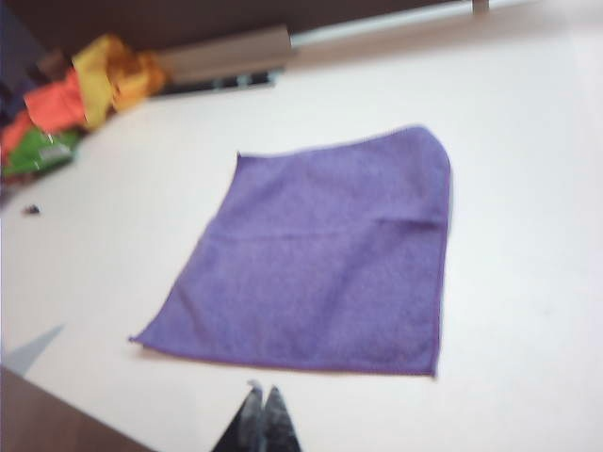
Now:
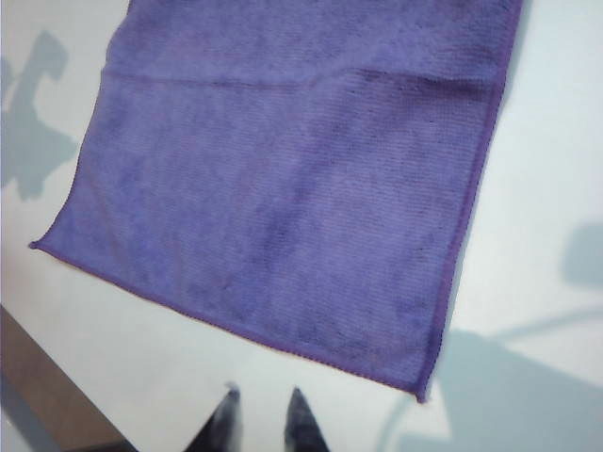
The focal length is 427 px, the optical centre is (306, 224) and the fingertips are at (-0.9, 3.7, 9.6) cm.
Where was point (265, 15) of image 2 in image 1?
[313, 206]
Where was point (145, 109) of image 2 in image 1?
[231, 254]
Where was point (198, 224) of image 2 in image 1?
[271, 310]
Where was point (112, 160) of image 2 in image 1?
[205, 282]
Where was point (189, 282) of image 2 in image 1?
[266, 342]
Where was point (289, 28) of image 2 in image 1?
[329, 210]
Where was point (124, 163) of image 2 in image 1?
[214, 282]
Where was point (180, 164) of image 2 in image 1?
[257, 279]
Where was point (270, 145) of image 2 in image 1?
[322, 262]
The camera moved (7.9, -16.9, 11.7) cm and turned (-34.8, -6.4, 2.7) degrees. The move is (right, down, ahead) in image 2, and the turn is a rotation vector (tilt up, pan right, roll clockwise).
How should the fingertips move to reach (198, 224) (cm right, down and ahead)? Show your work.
In image 1: (271, 310)
Lens distortion: small
Corrected for the turn = (271, 310) rotated by (34.8, 6.4, -2.7) degrees = (317, 40)
Disparity in y = 40 - 224 = -184 px
Pixels from centre = 40 - 224 = -184 px
Depth = (focal length * move down - pixels from centre * move ahead) / disparity = (427 * (-16.9) - (-184) * 11.7) / (-184) = (-7216.3 - (-2152.8)) / (-184) = -5063.5 / (-184) = 27.5 cm
Right of the camera = (x - centre x) * depth / focal length = (198 - 306) * 27.5 / 427 = -7.0 cm
Down from the camera = (y - centre y) * depth / focal length = (224 - 224) * 27.5 / 427 = 0.0 cm
Offset = (right, down, depth) - fingertips = (-7.0, 0.0, 27.5) - (-0.9, 3.7, 9.6) = (-6.1, -3.7, 17.9) cm
Is that point where the fingertips would close? no
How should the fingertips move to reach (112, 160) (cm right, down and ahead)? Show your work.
In image 1: (205, 282)
Lens distortion: small
Corrected for the turn = (205, 282) rotated by (34.8, 6.4, -2.7) degrees = (244, 12)
Disparity in y = 12 - 160 = -148 px
Pixels from centre = 12 - 224 = -212 px
Depth = (focal length * move down - pixels from centre * move ahead) / disparity = (427 * (-16.9) - (-212) * 11.7) / (-148) = (-7216.3 - (-2480.4)) / (-148) = -4735.9 / (-148) = 32.0 cm
Right of the camera = (x - centre x) * depth / focal length = (112 - 306) * 32.0 / 427 = -14.5 cm
Down from the camera = (y - centre y) * depth / focal length = (160 - 224) * 32.0 / 427 = -4.8 cm
Offset = (right, down, depth) - fingertips = (-14.5, -4.8, 32.0) - (-0.9, 3.7, 9.6) = (-13.6, -8.5, 22.4) cm
Is that point where the fingertips would close? no
